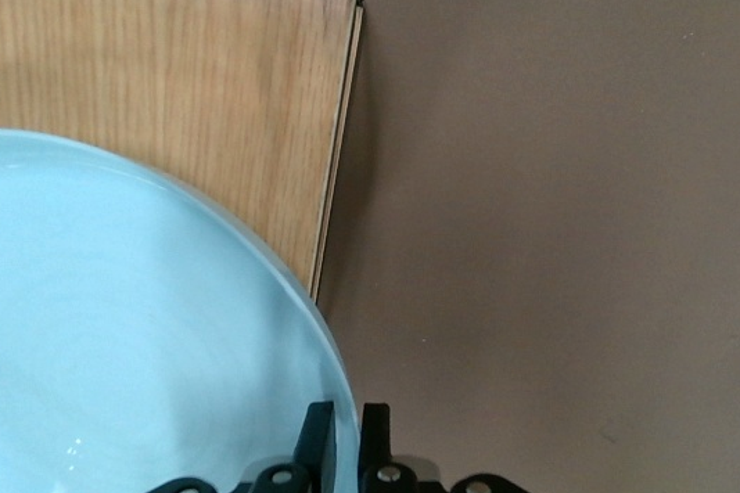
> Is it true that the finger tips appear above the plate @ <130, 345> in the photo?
No.
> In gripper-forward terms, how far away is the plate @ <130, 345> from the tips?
Estimated 0.6 inches.
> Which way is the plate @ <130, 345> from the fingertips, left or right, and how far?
2.8 inches left, roughly.
